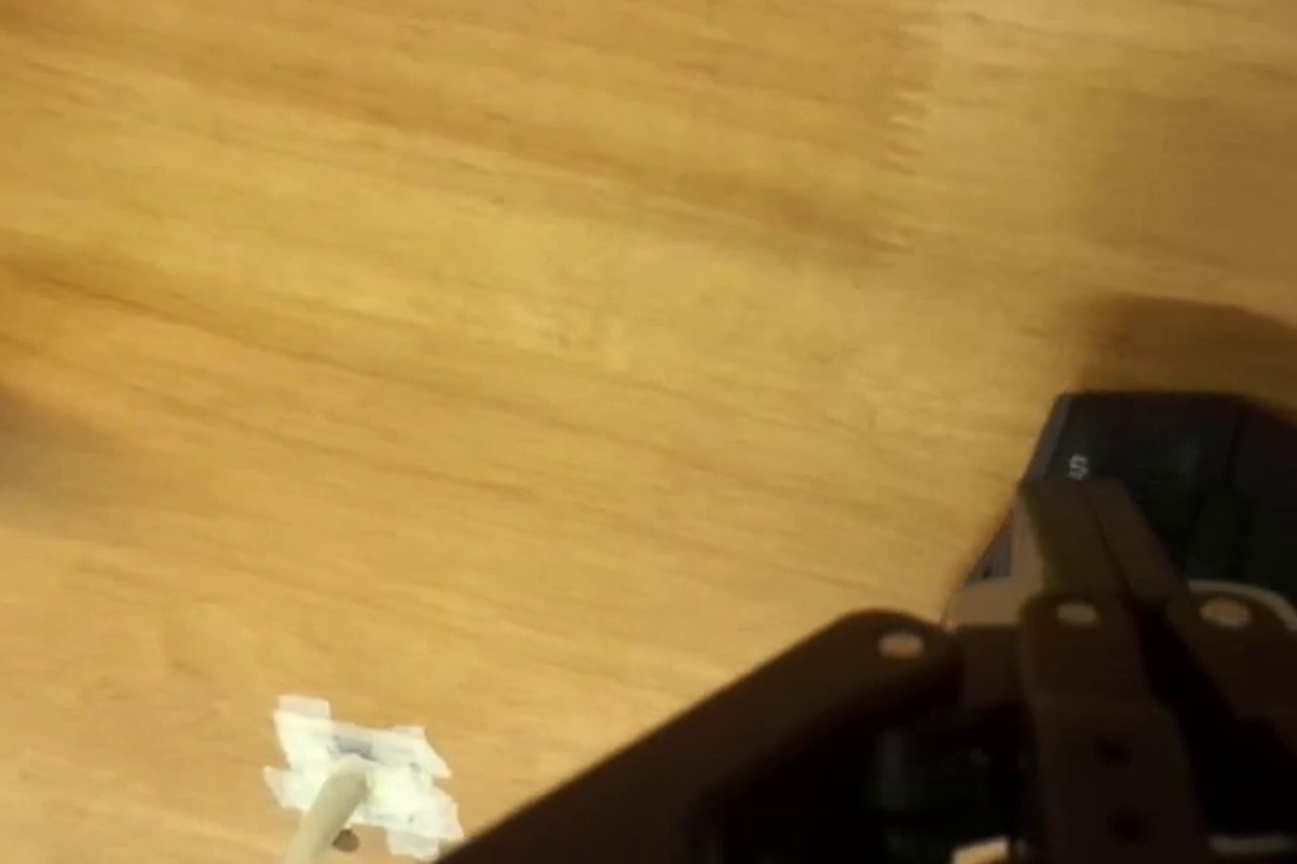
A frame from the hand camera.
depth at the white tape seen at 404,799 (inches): 11.5
